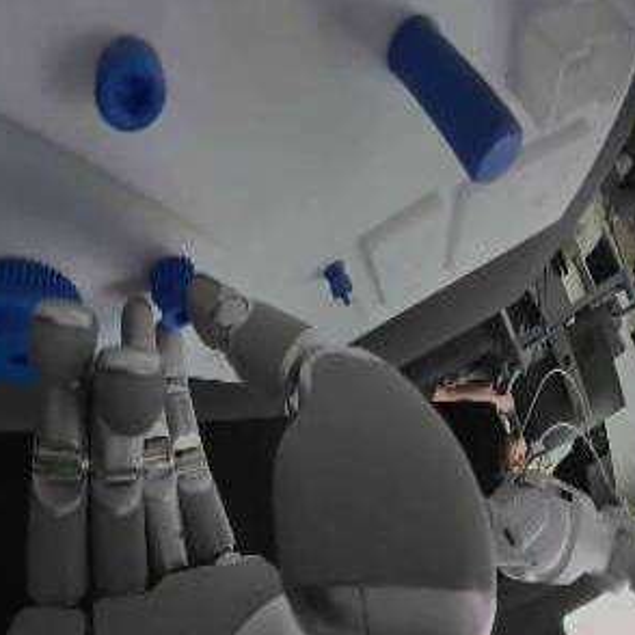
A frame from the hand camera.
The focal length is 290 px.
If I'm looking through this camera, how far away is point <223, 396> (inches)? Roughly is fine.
13
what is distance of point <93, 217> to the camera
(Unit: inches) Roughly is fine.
3
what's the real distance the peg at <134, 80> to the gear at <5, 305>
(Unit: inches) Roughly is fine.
3
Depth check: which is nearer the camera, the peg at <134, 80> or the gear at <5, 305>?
peg
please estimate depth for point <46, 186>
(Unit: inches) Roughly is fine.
2
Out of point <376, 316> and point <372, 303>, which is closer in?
point <372, 303>
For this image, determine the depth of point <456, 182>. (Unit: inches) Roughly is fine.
6
